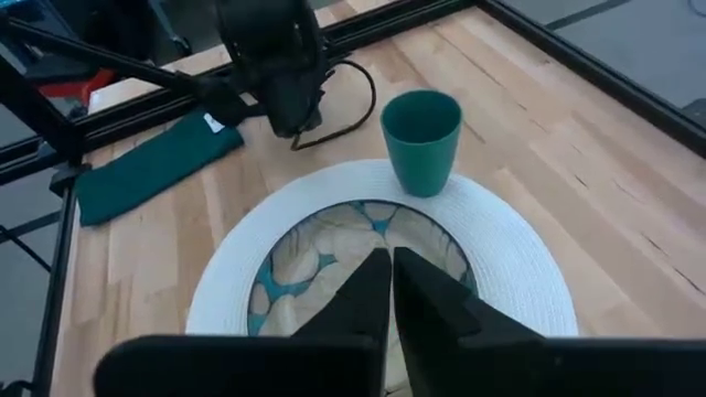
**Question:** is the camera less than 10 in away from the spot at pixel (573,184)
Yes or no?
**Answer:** no

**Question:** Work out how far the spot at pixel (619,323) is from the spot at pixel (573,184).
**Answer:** Measured point to point, the spot at pixel (619,323) and the spot at pixel (573,184) are 6.0 in apart.

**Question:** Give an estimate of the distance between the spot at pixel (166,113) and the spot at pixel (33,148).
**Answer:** Between the spot at pixel (166,113) and the spot at pixel (33,148), the distance is 8.7 in.

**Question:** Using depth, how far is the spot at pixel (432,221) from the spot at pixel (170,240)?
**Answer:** Between the spot at pixel (432,221) and the spot at pixel (170,240), the distance is 12.5 in.

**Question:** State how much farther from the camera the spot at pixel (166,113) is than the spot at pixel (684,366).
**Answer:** From the viewpoint, the spot at pixel (166,113) is farther than the spot at pixel (684,366) by approximately 21.2 in.

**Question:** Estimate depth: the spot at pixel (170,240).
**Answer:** The camera sees the spot at pixel (170,240) at a depth of 17.3 in.

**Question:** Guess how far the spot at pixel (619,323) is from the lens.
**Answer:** The spot at pixel (619,323) is at a depth of 12.0 in.

